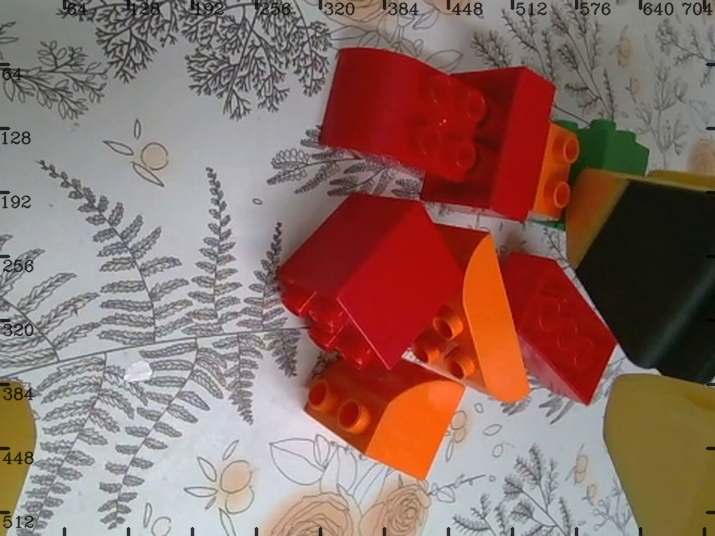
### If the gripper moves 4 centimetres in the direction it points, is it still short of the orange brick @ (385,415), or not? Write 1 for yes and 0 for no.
1

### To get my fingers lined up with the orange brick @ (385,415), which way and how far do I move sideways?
About 2.0 centimetres to the right, I think.

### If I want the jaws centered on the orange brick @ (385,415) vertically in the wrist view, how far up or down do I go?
Moving 5.7 centimetres down aligns it.

